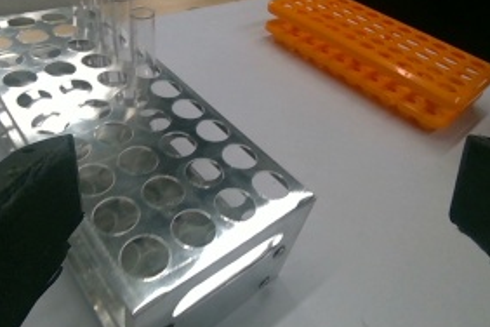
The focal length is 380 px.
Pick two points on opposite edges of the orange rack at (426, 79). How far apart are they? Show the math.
Actual size ≈ 23.8 cm
Edges: (269, 8), (472, 103)
Size in the image = √((472 - 269)² + (103 - 8)²) = 224 px
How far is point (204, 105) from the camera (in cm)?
22.8
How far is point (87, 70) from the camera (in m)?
0.235
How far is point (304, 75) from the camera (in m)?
0.427
